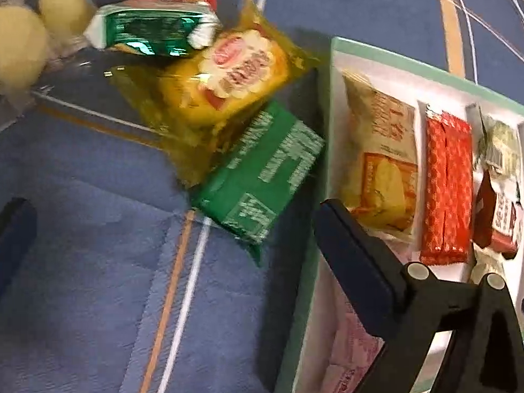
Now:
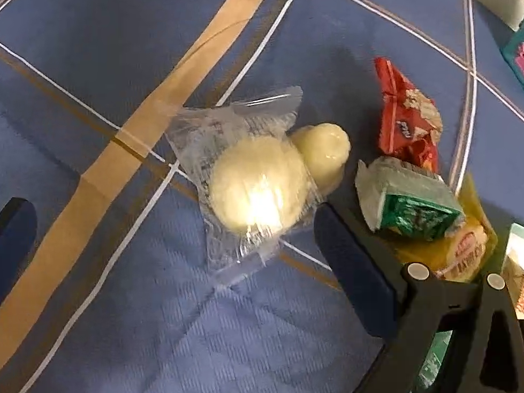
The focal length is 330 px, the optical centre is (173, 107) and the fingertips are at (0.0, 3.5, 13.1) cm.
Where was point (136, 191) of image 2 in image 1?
out of view
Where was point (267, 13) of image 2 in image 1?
out of view
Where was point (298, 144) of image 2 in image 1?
[35, 6]
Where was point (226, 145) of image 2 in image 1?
out of view
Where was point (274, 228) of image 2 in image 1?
[1, 71]
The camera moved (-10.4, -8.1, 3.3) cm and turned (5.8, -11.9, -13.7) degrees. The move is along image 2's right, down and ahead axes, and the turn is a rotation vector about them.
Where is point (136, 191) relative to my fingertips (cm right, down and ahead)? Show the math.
Same point in image 1: out of view, so can't triangulate
Estimated depth ≈ 19.5 cm
Right of the camera = (x − centre x) × depth / focal length = (136 − 173) × 19.5 / 330 = -2.2 cm
Down from the camera = (y − centre y) × depth / focal length = (191 − 107) × 19.5 / 330 = 5.0 cm
From the fingertips = (right, down, depth) − fingertips = (-2.2, 5.0, 19.5) − (0.0, 3.5, 13.1) = (-2.2, 1.5, 6.4) cm
Between the fingers? no
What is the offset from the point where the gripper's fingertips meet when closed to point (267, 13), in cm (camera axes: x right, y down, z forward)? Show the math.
Same point in image 1: out of view, so can't triangulate
Estimated depth ≈ 25.6 cm
Right of the camera ≈ 7.8 cm
Down from the camera ≈ -7.7 cm
From the fingertips = (right, down, depth) − fingertips = (7.8, -7.7, 25.6) − (0.0, 3.5, 13.1) = (7.8, -11.2, 12.5) cm
Between the fingers? no
